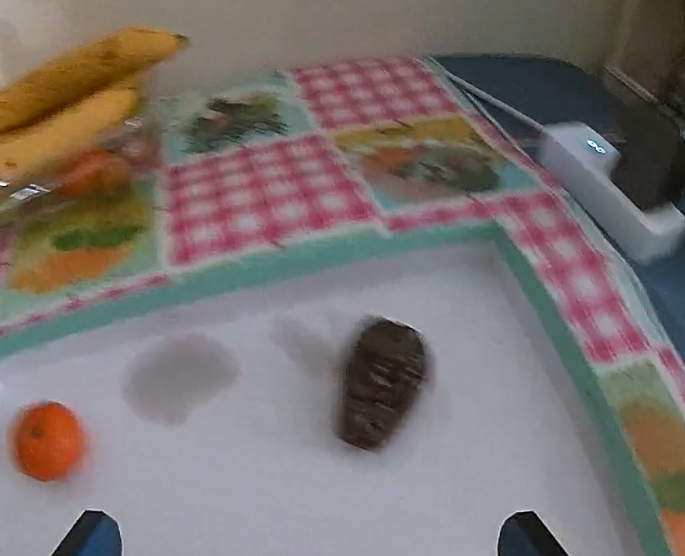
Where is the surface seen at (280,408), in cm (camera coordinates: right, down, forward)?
(-2.7, 5.8, 21.6)

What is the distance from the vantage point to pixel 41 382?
22.5 cm

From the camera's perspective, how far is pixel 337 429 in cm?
20.9

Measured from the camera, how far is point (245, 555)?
0.17m

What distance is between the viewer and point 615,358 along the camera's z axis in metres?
0.24

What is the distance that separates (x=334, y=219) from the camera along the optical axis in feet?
0.96

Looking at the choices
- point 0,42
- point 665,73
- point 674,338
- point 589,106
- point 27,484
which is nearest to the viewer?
point 27,484

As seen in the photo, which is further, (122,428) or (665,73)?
(665,73)

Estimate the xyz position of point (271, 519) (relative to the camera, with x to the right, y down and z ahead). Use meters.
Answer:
(-0.028, 0.096, 0.182)

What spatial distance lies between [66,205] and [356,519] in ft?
0.98

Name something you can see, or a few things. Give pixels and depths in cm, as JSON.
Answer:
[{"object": "white tray", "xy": [275, 553], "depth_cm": 17.2}]

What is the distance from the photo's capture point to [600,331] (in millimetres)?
250

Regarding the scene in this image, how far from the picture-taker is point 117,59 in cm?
30.5

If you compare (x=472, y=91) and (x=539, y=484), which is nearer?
(x=539, y=484)

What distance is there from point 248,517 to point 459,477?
3.53 inches

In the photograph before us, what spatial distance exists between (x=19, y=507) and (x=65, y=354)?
0.08 m

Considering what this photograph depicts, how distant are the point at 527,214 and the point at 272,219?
0.15 m

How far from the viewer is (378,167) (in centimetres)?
33.2
